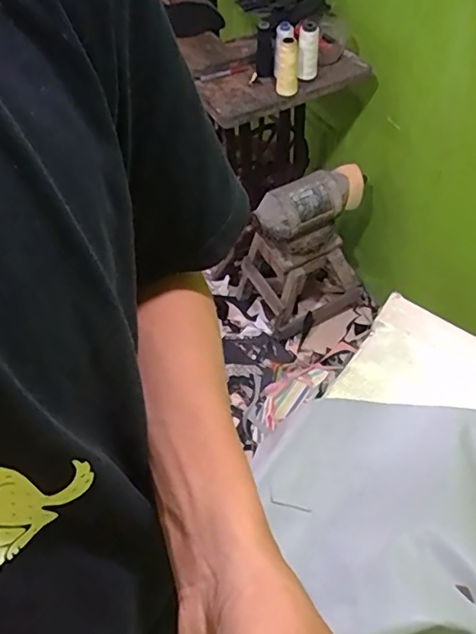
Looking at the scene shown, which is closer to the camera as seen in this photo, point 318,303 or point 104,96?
point 104,96

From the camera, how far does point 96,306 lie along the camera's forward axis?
0.256 metres

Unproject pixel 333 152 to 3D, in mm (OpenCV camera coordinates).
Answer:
(271, -467, 1522)

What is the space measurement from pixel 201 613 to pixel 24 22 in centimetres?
26.7

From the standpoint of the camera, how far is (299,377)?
4.830 feet

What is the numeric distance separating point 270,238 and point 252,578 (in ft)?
3.786

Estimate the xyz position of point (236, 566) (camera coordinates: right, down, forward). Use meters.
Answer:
(0.000, 0.116, 0.255)

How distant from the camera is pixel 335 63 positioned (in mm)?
1192

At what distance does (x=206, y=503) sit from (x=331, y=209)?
1.071 meters

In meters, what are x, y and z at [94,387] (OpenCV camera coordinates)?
(-0.071, 0.035, 0.273)

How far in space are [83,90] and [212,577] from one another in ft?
0.753

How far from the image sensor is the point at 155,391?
340 mm

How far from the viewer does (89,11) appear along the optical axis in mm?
222

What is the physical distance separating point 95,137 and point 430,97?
112.8cm

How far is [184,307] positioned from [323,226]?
1025 mm

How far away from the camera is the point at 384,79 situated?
1.267 meters

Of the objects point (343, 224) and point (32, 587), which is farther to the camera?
point (343, 224)

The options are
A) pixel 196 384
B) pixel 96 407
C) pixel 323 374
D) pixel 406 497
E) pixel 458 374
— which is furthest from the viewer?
pixel 323 374

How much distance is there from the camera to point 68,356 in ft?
0.820

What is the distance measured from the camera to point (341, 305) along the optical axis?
1.662 metres

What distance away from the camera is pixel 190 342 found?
366 millimetres

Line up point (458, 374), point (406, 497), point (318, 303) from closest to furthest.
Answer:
1. point (406, 497)
2. point (458, 374)
3. point (318, 303)

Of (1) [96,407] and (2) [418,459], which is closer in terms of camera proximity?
(1) [96,407]
